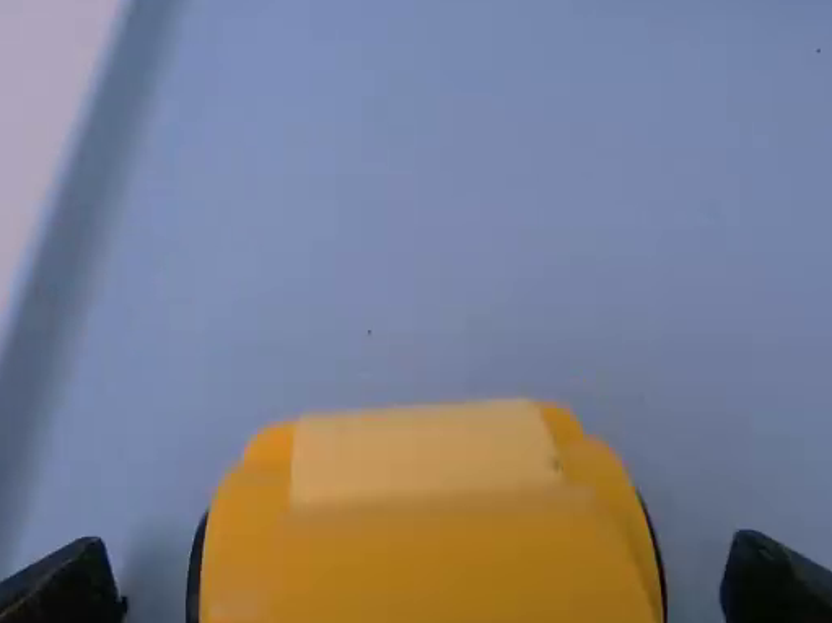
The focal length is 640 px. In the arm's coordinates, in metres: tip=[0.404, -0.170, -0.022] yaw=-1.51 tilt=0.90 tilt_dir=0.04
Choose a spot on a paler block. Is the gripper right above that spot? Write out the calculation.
Paler block: at (420, 453)
Spot straight below the gripper: (420, 571)
Gap right in the picture: about 0.000 m
Gap up in the picture: about 0.012 m
Picture right, in the arm's axes = (cos(yaw), sin(yaw)) = (cos(-1.51), sin(-1.51)) = (0.061, -0.998)
Picture up, in the arm's axes = (-sin(yaw), cos(yaw)) = (0.998, 0.061)
Move = gap right * picture right + gap up * picture up = 0.000 * (0.061, -0.998) + 0.012 * (0.998, 0.061) = (0.012, 0.001) m
Target = tip + move = (0.404, -0.170) + (0.012, 0.001) = (0.416, -0.169) m
Length of the move = sqrt(0.012^2 + 0.001^2) = 0.012 m
Lined up (within 0.02 m)? 0.012 < 0.02, so yes
